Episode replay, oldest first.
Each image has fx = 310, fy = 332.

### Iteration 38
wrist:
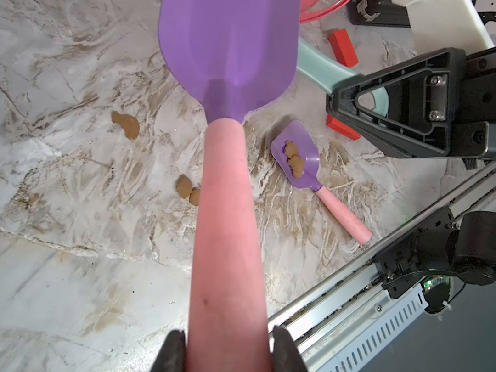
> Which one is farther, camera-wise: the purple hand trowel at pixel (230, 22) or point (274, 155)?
Point (274, 155)
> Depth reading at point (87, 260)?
33.8 centimeters
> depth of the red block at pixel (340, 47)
52.4 centimeters
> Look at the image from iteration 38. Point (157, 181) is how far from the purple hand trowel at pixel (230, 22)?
26.4 centimeters
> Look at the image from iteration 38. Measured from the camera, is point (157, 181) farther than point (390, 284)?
Nope

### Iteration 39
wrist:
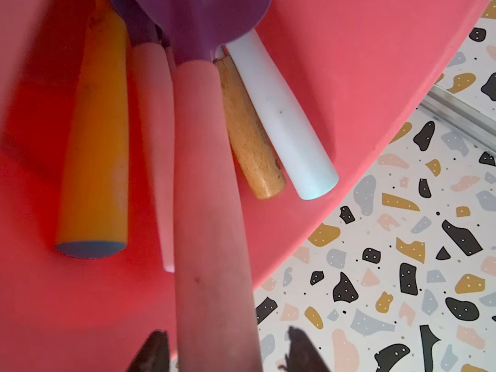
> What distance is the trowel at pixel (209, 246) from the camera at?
9.5 centimeters
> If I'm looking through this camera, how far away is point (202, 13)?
12.2 centimeters
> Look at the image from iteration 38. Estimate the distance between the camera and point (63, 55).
35.0 centimeters
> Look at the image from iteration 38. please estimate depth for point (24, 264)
31.3 centimeters
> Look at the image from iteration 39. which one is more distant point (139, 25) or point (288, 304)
Point (288, 304)
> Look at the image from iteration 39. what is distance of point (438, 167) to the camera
52.2 centimeters
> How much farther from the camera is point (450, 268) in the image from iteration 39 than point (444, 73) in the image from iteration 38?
29.1 centimeters
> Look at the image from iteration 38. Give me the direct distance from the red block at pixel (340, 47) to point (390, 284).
37.2 centimeters
